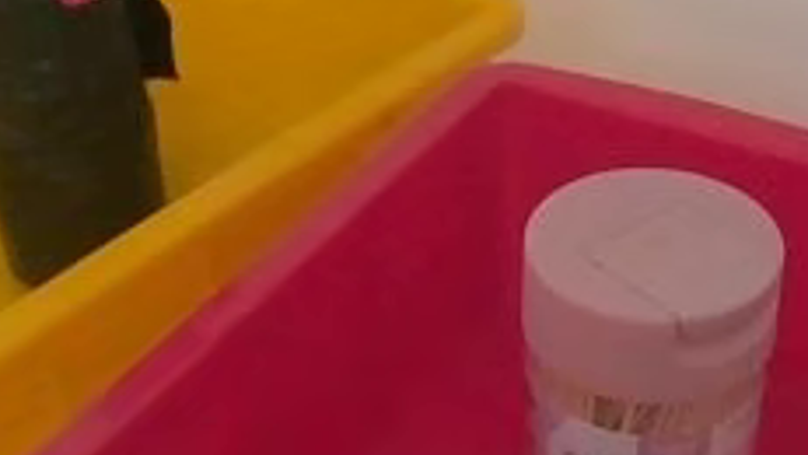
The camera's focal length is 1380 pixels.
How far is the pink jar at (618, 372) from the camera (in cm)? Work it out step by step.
Physical size ≈ 4.4 cm
Edge pixels: (528, 362), (761, 390)
Apparent size = sqrt((761 - 528)^2 + (390 - 362)^2) = 235 px
Distance from the camera = focal length * physical size / apparent size = 1380 * 4.4 / 235 = 25.8 cm
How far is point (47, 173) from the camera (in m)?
0.353
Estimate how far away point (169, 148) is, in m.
0.440
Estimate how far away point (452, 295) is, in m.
0.344
